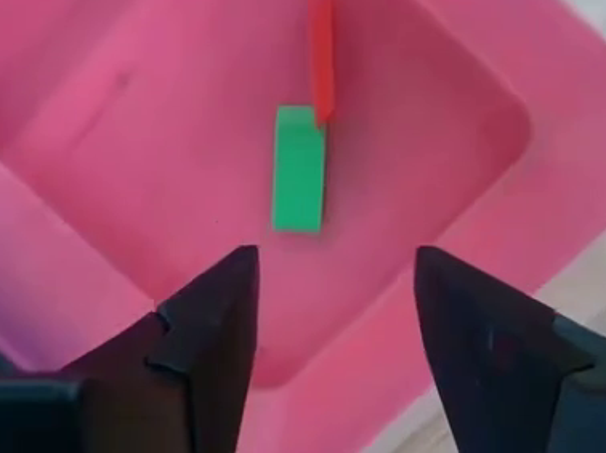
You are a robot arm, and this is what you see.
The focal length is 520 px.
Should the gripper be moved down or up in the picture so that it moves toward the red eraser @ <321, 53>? up
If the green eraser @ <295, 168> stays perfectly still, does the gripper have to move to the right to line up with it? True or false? false
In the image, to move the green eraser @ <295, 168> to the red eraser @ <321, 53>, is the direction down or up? up
